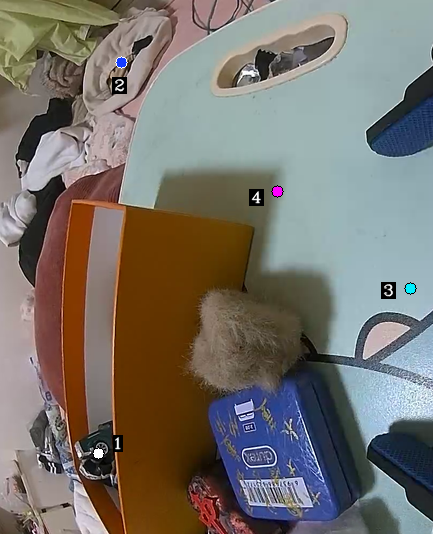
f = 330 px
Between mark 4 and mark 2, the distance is 819 mm.
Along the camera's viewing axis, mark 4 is 166 mm out.
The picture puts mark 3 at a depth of 108 mm.
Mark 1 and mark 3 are 255 mm apart.
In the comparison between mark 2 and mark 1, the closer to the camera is mark 1.
